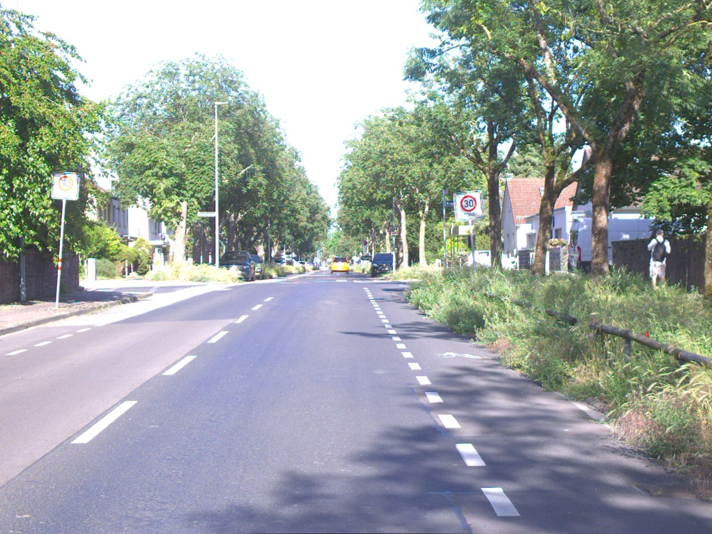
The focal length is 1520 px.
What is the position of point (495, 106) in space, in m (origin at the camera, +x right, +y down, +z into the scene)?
(3.80, -4.35, 41.55)

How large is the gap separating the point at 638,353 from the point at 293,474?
19.3 feet

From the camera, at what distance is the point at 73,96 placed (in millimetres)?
38159

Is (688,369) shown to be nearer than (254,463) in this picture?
No

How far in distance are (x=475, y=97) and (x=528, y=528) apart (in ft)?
115

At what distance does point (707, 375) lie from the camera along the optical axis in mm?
10782

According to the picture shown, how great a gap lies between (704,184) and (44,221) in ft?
57.2

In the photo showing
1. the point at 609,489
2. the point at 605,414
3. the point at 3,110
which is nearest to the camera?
the point at 609,489

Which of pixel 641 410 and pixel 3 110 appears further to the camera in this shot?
pixel 3 110

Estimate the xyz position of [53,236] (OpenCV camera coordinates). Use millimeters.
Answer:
(-8082, -813, 40703)

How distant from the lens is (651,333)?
15919 mm

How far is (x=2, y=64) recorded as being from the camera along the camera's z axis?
3663 cm

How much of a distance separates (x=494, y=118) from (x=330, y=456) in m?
36.8

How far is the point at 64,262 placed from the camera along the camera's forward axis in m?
46.0

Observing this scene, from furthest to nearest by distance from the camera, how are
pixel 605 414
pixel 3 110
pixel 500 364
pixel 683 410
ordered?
1. pixel 3 110
2. pixel 500 364
3. pixel 605 414
4. pixel 683 410

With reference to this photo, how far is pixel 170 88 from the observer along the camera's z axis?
7907cm

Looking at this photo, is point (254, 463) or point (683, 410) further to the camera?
point (683, 410)

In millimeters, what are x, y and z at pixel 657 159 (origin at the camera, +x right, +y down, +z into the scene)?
(8464, -2987, 42940)

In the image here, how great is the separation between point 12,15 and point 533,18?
543 inches

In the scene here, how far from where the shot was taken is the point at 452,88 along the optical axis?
4931 centimetres

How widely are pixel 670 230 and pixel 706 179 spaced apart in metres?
8.48

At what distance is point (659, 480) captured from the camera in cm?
1005

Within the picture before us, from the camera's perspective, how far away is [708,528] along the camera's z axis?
8.08m
